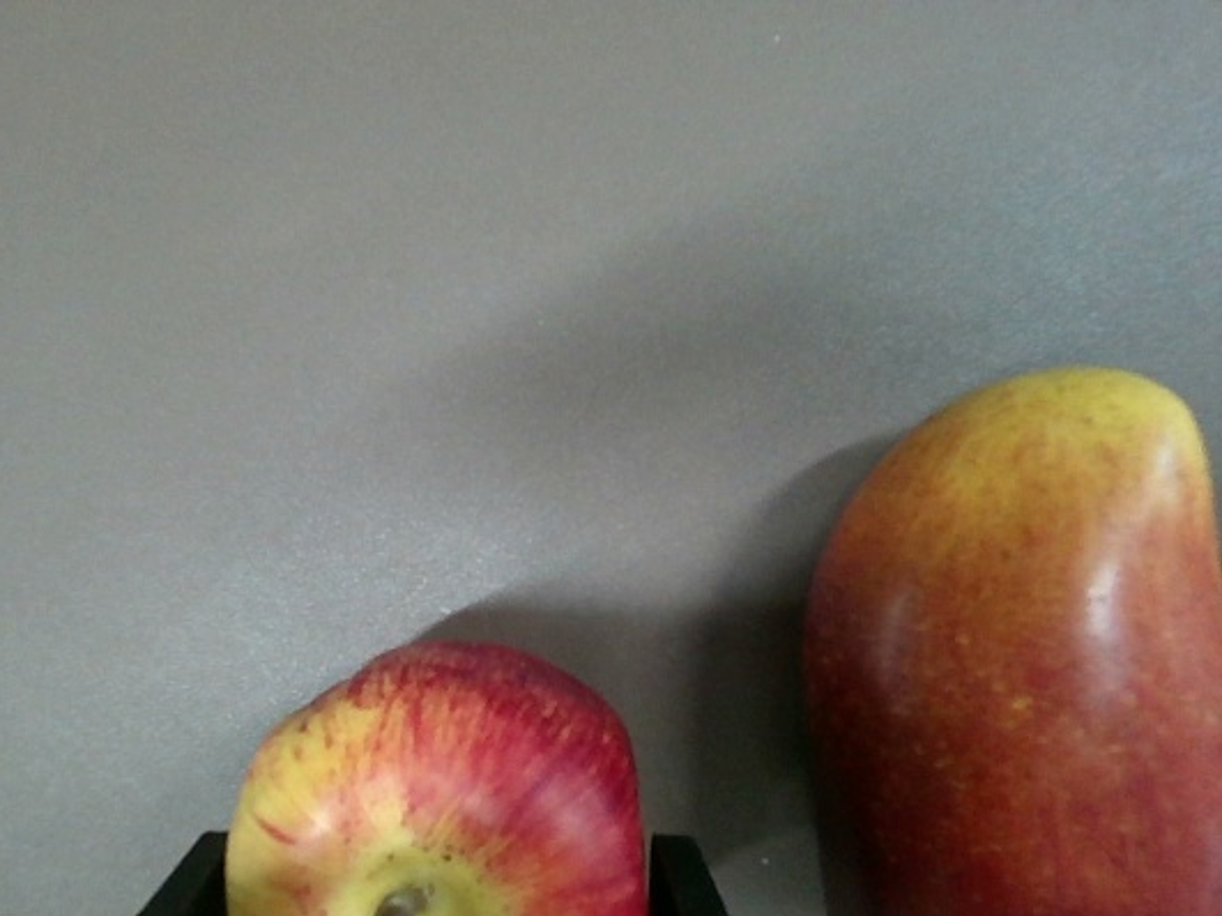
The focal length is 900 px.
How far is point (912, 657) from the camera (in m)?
0.13
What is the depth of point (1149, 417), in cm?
13.0
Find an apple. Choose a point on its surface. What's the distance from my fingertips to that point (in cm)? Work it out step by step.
Where the fingertips would meet: pixel (446, 899), depth ≈ 16.4 cm
Apple: pixel (436, 861), depth ≈ 12.0 cm
Ahead = object depth − fingertip depth = 12.0 − 16.4 = -4.4 cm
Right of the fingertips ≈ 0.1 cm
Down from the fingertips ≈ -2.2 cm
Straight-line distance = √(ahead² + right² + down²) = √((-4.4)² + 0.1² + (-2.2)²) = 4.9 cm
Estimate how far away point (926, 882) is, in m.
0.13
